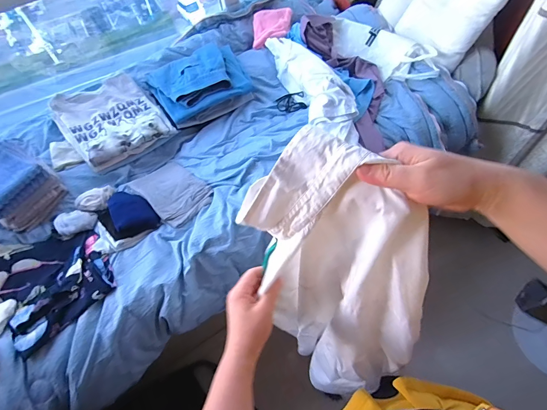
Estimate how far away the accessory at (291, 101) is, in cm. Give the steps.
Edges: (276, 105), (303, 97)
Actual size: about 9.8 cm
Apparent size = sqrt((303 - 276)^2 + (105 - 97)^2) = 28 px
Focal length: about 310 px
Distance = focal length * actual size / apparent size = 310 * 9.8 / 28 = 108.5 cm
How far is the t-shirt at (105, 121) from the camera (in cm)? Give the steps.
Edges: (67, 142), (152, 99)
Actual size: about 30.8 cm
Apparent size = sqrt((152 - 67)^2 + (142 - 99)^2) = 95 px
Distance = focal length * actual size / apparent size = 310 * 30.8 / 95 = 100.5 cm
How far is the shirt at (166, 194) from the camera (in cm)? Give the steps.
Edges: (120, 187), (212, 193)
Actual size: about 26.8 cm
Apparent size = sqrt((212 - 120)^2 + (193 - 187)^2) = 92 px
Distance = focal length * actual size / apparent size = 310 * 26.8 / 92 = 90.3 cm
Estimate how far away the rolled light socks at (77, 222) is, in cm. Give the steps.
Edges: (55, 230), (97, 215)
Actual size: about 12.3 cm
Apparent size = sqrt((97 - 55)^2 + (230 - 215)^2) = 45 px
Distance = focal length * actual size / apparent size = 310 * 12.3 / 45 = 84.7 cm
